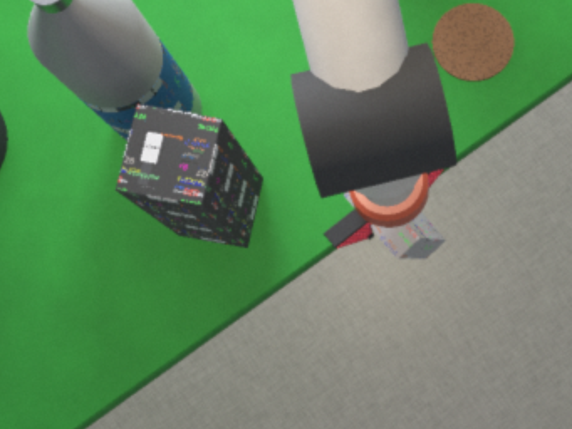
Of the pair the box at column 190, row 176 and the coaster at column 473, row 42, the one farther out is the coaster.
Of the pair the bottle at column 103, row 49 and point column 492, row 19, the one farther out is point column 492, row 19.
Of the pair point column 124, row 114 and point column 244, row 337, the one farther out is point column 244, row 337.
